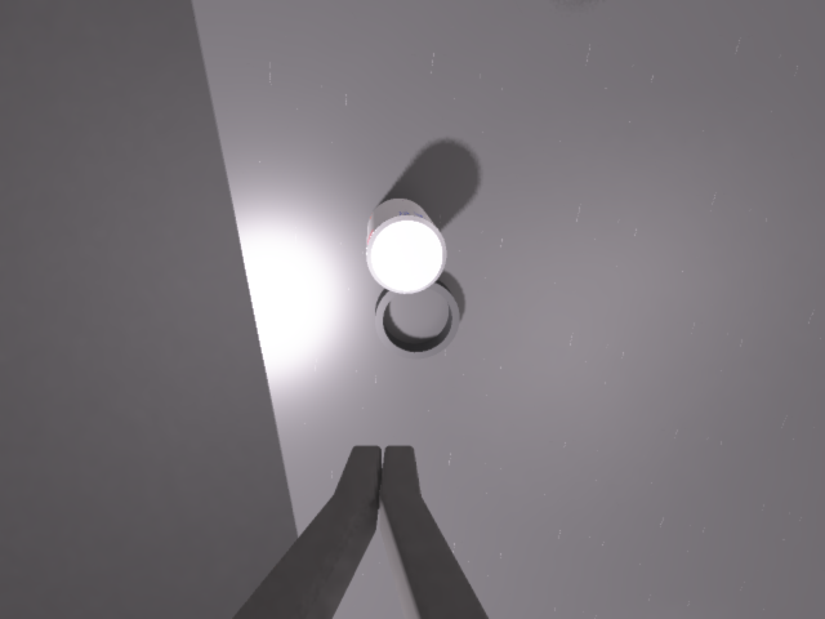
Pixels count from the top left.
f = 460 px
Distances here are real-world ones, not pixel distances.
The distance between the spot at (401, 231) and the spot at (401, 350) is 7 inches.
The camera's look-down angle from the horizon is 69°.
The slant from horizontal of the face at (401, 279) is 0°.
